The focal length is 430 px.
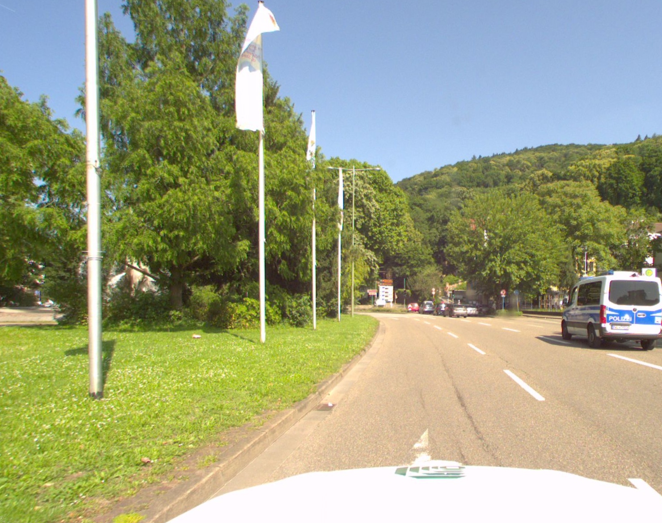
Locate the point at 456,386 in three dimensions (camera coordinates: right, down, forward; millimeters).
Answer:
(2239, 2205, 7323)

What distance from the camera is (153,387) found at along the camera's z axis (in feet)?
22.9

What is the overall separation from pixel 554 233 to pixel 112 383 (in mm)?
50745

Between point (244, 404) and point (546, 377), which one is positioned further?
point (546, 377)

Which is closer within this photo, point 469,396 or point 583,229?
point 469,396

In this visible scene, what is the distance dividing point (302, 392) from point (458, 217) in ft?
158

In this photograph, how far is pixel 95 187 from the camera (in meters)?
6.55

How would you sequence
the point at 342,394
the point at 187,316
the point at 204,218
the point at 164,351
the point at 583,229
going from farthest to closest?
the point at 583,229
the point at 187,316
the point at 204,218
the point at 164,351
the point at 342,394

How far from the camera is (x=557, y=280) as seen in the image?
53.7m

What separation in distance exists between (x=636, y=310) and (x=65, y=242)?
2079cm

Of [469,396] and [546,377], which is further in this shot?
[546,377]

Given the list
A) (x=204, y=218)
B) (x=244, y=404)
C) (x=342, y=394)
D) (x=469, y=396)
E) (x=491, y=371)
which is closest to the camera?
(x=244, y=404)

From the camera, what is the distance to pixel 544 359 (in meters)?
9.99

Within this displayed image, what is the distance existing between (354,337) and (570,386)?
9.96 m

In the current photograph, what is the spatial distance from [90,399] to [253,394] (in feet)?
6.45

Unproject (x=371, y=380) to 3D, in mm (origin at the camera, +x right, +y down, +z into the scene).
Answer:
(810, 2288, 8353)

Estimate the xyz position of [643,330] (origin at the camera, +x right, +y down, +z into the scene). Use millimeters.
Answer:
(9191, 1957, 11093)

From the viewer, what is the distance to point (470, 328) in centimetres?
2249

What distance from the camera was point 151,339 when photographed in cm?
1464

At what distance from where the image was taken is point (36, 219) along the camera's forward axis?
55.4ft

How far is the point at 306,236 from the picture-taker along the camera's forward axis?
21.7 meters

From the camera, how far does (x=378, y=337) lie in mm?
18703

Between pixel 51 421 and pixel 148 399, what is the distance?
1.14 metres
